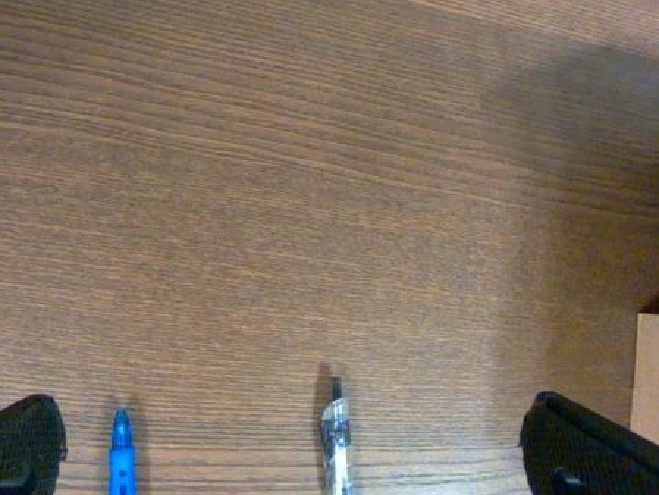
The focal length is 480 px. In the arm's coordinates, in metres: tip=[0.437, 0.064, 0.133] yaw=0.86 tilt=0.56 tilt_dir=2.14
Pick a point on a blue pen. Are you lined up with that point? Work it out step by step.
Blue pen: at (118, 483)
Spot straight below the gripper: (246, 339)
Error right in the image ≈ -0.058 m
Error up in the image ≈ -0.063 m
Image right, in the arm's axes = (cos(yaw), sin(yaw)) = (cos(0.86), sin(0.86)) = (0.652, 0.758)
Image up, in the arm's axes = (-sin(yaw), cos(yaw)) = (-0.758, 0.652)
Move = error right · image right + error up · image up = -0.058 · (0.652, 0.758) + (-0.063) · (-0.758, 0.652) = (0.010, -0.085) m
New position = tip + move = (0.437, 0.064) + (0.010, -0.085) = (0.447, -0.021) m
Distance to move = √(0.010² + (-0.085)²) = 0.086 m
Lined up (within 0.02 m)? 0.086 ≥ 0.02, so no
